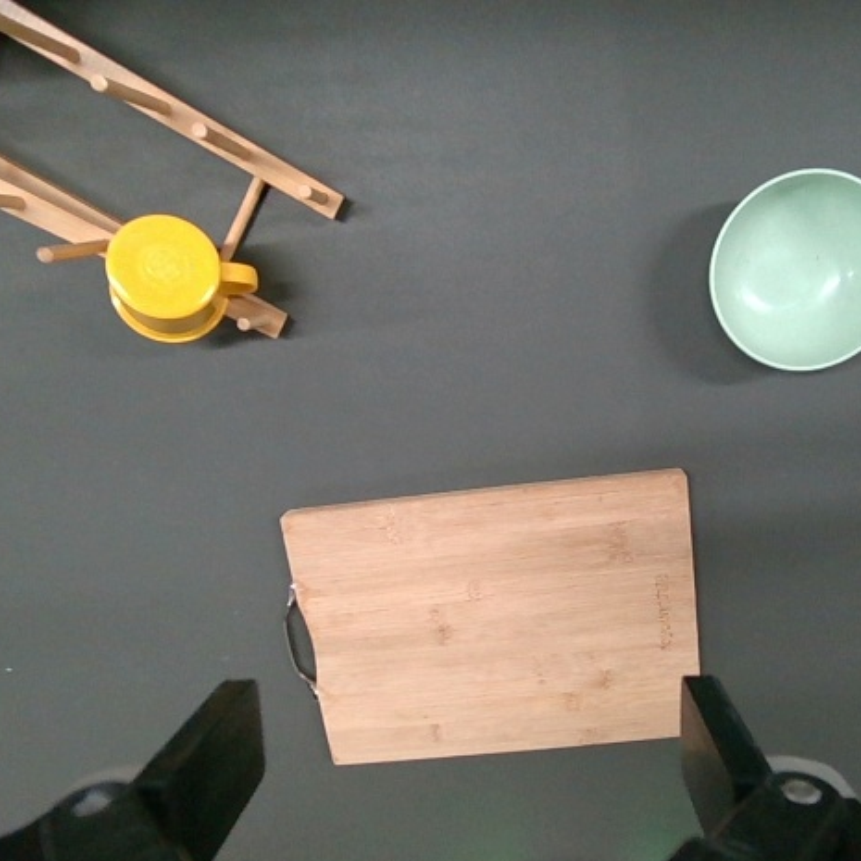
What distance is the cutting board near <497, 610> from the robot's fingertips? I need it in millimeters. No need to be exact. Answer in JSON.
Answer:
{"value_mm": 439}
